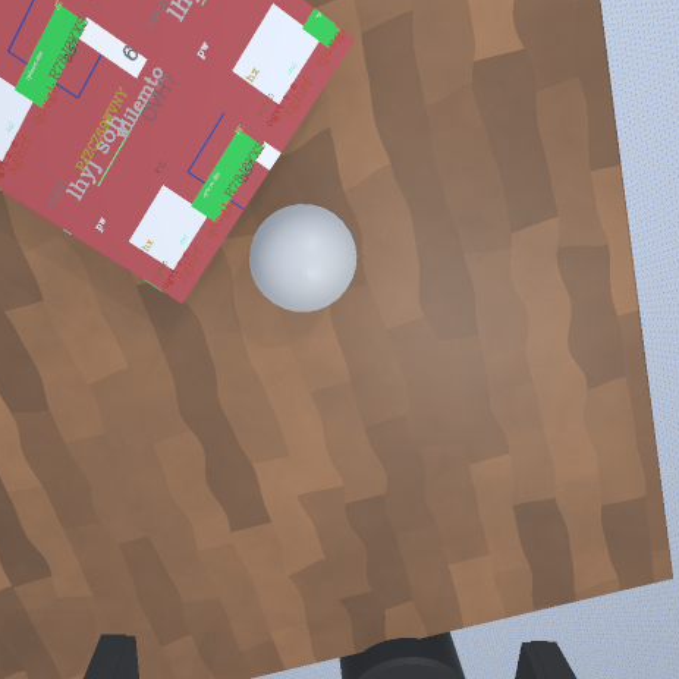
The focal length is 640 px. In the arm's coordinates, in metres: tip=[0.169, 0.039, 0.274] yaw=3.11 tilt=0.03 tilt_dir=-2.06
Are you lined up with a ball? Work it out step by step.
Ball: pixel (302, 257)
Spot straight below the gripper: (292, 295)
Error right in the image ≈ 0.003 m
Error up in the image ≈ 0.035 m
Image right, in the arm's axes = (cos(yaw), sin(yaw)) = (cos(3.11), sin(3.11)) = (-1.000, 0.032)
Image up, in the arm's axes = (-sin(yaw), cos(yaw)) = (-0.032, -1.000)
Move = error right × image right + error up × image up = 0.003 × (-1.000, 0.032) + 0.035 × (-0.032, -1.000) = (-0.004, -0.035) m
Goal = tip + move = (0.169, 0.039) + (-0.004, -0.035) = (0.165, 0.004) m
Length of the move = √((-0.004)² + (-0.035)²) = 0.035 m
Lined up (within 0.02 m)? 0.035 ≥ 0.02, so no
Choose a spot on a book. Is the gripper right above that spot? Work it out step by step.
Book: pixel (88, 93)
Spot straight below the gripper: (292, 295)
Error right in the image ≈ -0.099 m
Error up in the image ≈ 0.109 m
Image right, in the arm's axes = (cos(yaw), sin(yaw)) = (cos(3.11), sin(3.11)) = (-1.000, 0.032)
Image up, in the arm's axes = (-sin(yaw), cos(yaw)) = (-0.032, -1.000)
Move = error right × image right + error up × image up = -0.099 × (-1.000, 0.032) + 0.109 × (-0.032, -1.000) = (0.096, -0.112) m
Goal = tip + move = (0.169, 0.039) + (0.096, -0.112) = (0.265, -0.073) m
Length of the move = √(0.096² + (-0.112)²) = 0.148 m
Lined up (within 0.02 m)? 0.148 ≥ 0.02, so no
